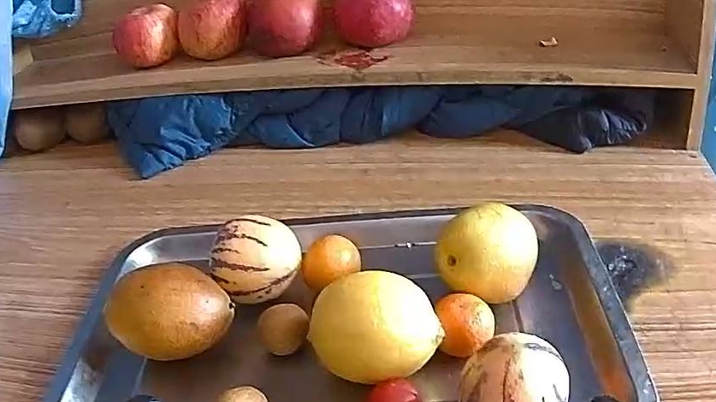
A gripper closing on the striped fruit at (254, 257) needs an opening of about 5 cm.
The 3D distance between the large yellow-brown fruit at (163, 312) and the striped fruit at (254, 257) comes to 6 cm.
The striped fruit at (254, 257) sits 35 cm from the camera.
